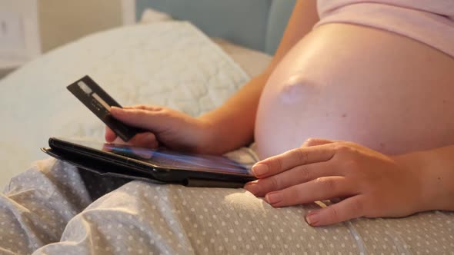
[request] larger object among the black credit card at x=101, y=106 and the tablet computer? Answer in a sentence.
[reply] Of the black credit card at x=101, y=106 and the tablet computer, the bigger one in real life is the tablet computer.
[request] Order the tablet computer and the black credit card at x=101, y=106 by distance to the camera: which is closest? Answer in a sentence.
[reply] Comparing the tablet computer and the black credit card at x=101, y=106, the smaller distance from the camera belongs to the tablet computer.
